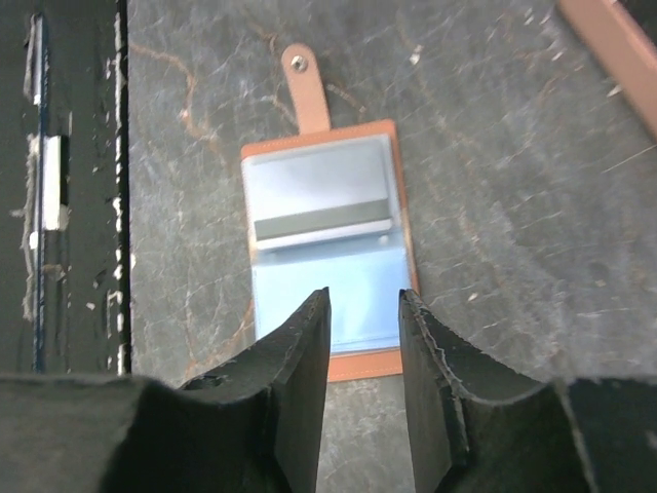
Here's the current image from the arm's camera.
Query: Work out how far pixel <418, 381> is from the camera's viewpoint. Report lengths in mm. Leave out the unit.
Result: 87
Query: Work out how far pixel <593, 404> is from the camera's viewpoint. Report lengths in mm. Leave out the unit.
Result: 30
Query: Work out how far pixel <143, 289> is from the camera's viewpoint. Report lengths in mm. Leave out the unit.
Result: 310
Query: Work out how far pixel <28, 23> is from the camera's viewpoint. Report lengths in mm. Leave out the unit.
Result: 361
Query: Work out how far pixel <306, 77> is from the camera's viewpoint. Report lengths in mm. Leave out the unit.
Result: 293
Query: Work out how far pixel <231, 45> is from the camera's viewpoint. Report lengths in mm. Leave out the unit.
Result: 325
